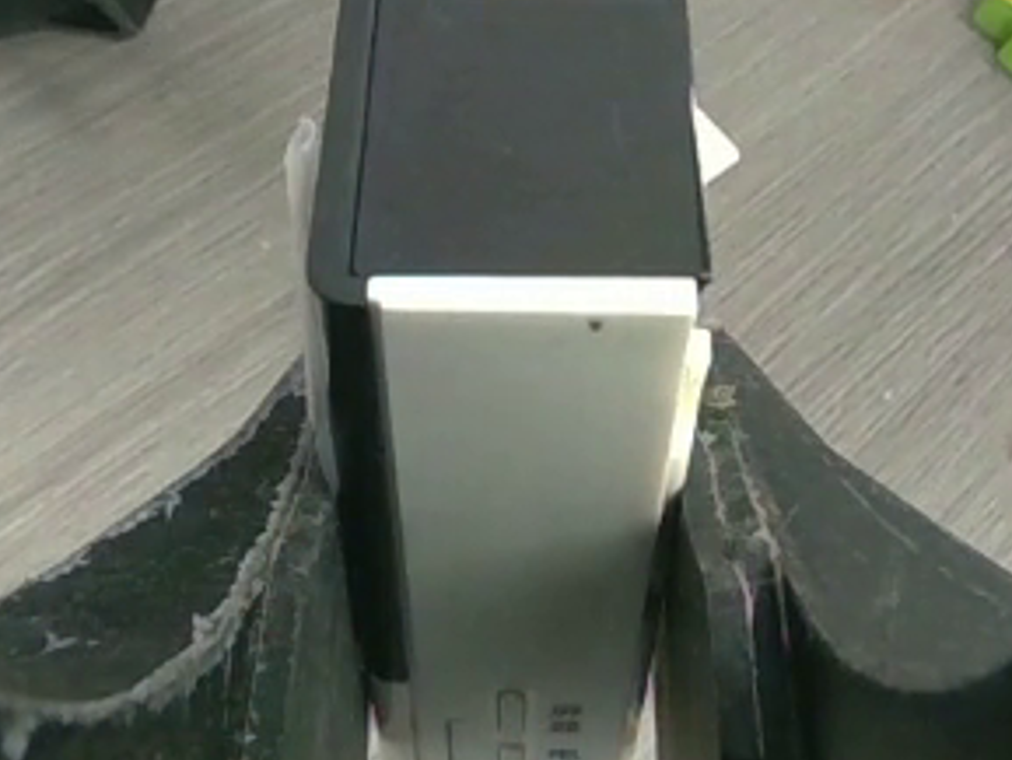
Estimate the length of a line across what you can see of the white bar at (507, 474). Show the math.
Actual size ~ 2.2 cm
Edge pixels: (330, 474), (684, 474)
Apparent size = 684 - 330 = 354 px
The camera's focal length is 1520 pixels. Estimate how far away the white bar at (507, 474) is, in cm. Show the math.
Distance from the camera = focal length * actual size / apparent size = 1520 * 2.2 / 354 = 9.4 cm
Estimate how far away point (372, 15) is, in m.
0.10
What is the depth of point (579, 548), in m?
0.10
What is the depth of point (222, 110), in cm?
43.5
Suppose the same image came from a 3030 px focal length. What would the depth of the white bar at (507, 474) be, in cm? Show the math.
Distance from the camera = focal length * actual size / apparent size = 3030 * 2.2 / 354 = 18.8 cm
